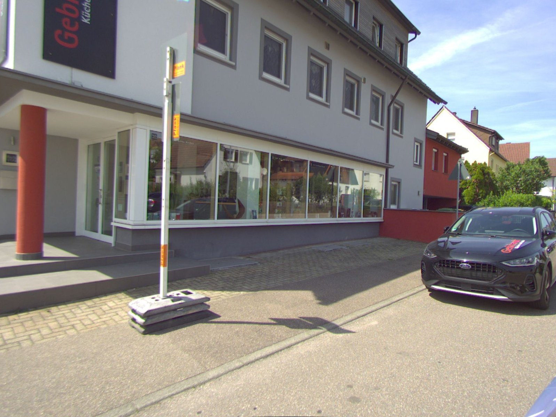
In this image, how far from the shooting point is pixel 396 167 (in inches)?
577

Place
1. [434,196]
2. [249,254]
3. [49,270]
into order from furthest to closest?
[434,196] → [249,254] → [49,270]

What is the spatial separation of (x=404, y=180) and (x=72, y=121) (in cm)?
1297

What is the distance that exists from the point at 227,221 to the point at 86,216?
362cm

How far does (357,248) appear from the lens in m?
9.90

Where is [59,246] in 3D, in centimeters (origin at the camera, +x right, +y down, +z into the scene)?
(-417, 70, 676)

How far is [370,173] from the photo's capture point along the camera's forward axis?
14850 mm

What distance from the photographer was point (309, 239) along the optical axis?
34.3 ft

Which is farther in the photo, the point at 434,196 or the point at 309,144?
the point at 434,196

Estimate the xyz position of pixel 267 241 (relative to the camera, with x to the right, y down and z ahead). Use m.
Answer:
(-0.26, 0.84, 9.16)

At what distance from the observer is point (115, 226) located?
23.1ft

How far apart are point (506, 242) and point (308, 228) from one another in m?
5.82

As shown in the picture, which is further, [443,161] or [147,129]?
[443,161]

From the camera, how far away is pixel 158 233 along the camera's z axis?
6.93 meters

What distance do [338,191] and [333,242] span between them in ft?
5.29

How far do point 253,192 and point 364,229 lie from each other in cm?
576

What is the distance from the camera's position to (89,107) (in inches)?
234

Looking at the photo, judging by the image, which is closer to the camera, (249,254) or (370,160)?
(249,254)

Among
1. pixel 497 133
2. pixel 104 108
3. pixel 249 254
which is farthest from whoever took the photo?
pixel 497 133

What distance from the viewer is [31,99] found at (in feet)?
17.6

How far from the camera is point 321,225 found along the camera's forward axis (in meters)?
10.8

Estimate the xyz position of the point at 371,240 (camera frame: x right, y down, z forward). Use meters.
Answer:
(3.32, 1.08, 12.08)

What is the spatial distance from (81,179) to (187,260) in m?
3.94
